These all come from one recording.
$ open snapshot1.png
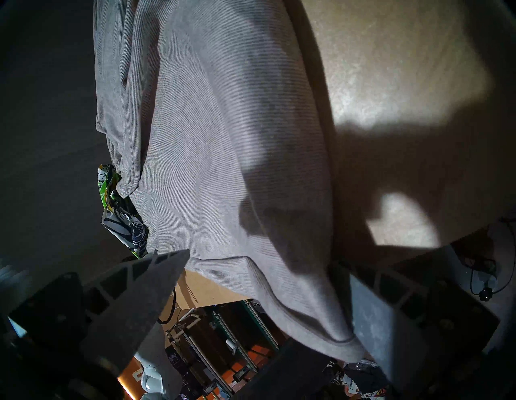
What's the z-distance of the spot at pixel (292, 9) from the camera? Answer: roughly 3 in
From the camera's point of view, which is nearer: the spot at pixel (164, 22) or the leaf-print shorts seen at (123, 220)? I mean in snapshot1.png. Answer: the spot at pixel (164, 22)
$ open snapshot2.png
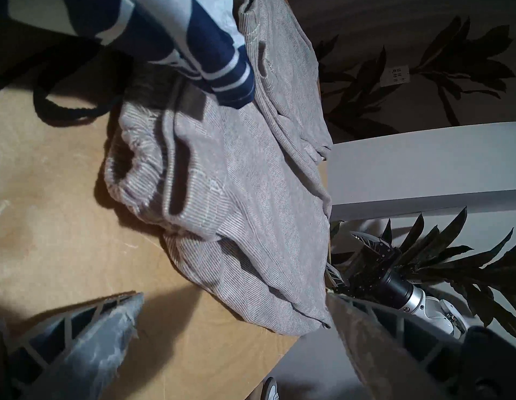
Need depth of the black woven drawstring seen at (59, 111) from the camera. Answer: roughly 3 in
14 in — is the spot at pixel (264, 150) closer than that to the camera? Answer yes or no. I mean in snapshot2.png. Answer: yes
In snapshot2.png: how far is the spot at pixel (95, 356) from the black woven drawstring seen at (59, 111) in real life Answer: roughly 3 in
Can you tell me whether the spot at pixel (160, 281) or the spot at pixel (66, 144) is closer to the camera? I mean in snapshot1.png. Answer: the spot at pixel (160, 281)
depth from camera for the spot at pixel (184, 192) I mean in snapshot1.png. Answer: roughly 8 in
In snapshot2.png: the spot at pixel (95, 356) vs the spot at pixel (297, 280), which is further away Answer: the spot at pixel (297, 280)
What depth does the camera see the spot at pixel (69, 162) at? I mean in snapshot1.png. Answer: roughly 42 in
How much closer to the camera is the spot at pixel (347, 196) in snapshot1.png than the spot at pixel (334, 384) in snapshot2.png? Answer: 43 in
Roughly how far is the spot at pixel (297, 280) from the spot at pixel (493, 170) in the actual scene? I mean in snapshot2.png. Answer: roughly 31 in
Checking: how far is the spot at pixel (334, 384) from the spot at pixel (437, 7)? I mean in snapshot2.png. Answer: roughly 71 in
